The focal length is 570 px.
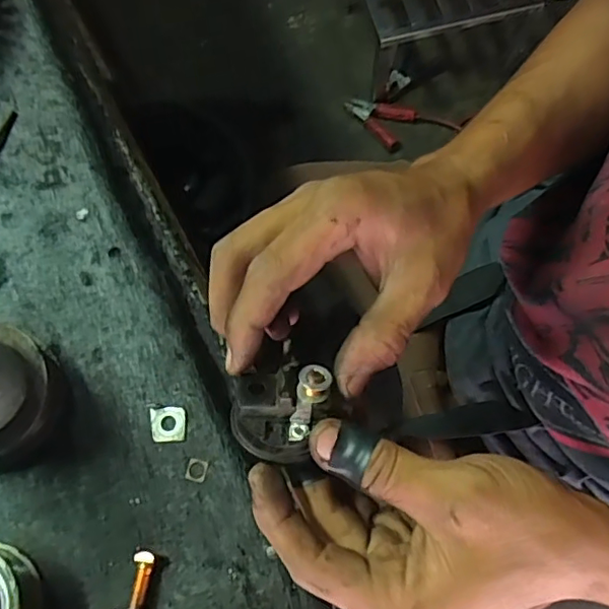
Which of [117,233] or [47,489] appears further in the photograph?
[117,233]

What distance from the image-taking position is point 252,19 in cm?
145.3

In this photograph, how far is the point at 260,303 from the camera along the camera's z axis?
0.806 feet

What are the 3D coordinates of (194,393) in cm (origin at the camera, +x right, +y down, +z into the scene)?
(-5.9, 4.8, 30.9)

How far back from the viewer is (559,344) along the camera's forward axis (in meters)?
0.375

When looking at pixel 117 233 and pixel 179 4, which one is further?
pixel 179 4

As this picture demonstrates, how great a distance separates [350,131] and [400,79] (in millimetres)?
166

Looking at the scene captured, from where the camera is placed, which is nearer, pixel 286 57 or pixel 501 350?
pixel 501 350

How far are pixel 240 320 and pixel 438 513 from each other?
0.113 m

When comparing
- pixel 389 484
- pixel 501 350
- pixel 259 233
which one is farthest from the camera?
pixel 501 350

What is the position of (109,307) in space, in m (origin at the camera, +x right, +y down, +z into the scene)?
(-0.112, 0.001, 0.329)

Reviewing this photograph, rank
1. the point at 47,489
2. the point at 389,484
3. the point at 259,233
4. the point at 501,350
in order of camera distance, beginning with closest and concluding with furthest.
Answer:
the point at 389,484 < the point at 259,233 < the point at 47,489 < the point at 501,350

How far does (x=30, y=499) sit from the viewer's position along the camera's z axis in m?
0.298

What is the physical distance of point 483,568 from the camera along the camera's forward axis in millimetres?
224

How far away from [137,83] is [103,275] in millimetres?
1156

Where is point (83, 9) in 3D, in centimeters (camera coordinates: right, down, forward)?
(-48.2, -64.4, 125.1)

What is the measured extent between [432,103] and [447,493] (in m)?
1.305

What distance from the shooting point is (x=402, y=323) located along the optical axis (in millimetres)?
254

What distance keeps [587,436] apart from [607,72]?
240 mm

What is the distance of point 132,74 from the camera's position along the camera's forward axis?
1331mm

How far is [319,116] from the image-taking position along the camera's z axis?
1.363 meters

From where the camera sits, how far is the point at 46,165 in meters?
0.355

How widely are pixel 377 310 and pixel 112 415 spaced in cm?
15.8
